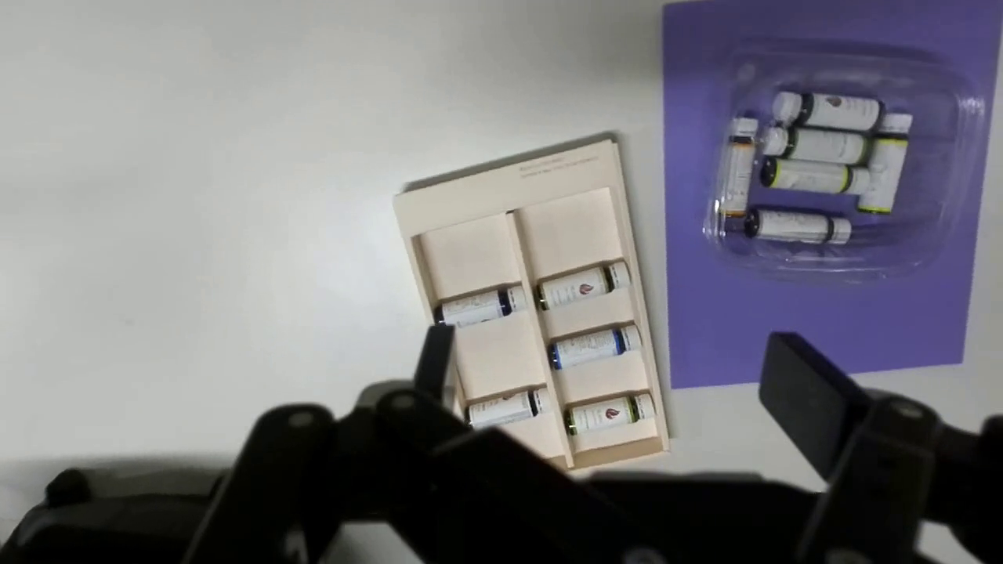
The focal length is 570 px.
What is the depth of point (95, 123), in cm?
48.3
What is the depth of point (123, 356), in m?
0.540
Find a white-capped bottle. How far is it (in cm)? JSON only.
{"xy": [774, 225], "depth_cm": 46.8}
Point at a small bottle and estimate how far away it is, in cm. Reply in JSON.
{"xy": [590, 347], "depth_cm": 50.0}
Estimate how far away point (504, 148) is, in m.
0.483
